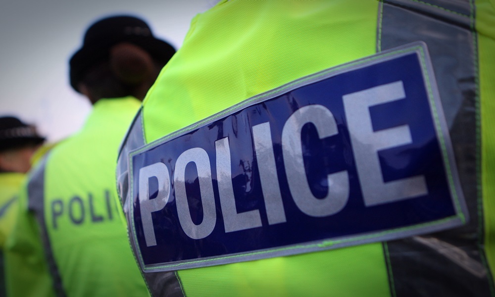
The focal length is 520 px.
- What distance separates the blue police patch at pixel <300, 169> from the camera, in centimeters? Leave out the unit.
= 47.8
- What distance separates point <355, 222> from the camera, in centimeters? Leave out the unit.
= 45.9
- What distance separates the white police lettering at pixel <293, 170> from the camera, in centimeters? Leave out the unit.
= 48.1
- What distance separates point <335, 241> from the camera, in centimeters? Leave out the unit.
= 46.7
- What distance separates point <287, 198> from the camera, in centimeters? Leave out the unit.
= 48.4
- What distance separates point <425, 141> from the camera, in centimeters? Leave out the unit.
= 43.7
